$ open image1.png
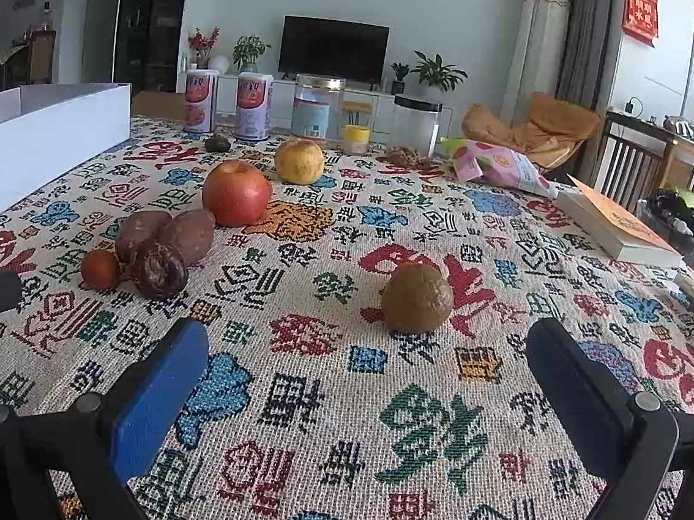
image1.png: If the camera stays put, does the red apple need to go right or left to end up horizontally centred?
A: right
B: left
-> A
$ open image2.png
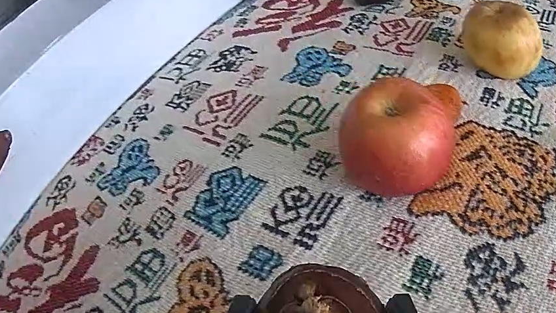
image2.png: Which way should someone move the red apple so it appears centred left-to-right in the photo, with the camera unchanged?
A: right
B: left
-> B
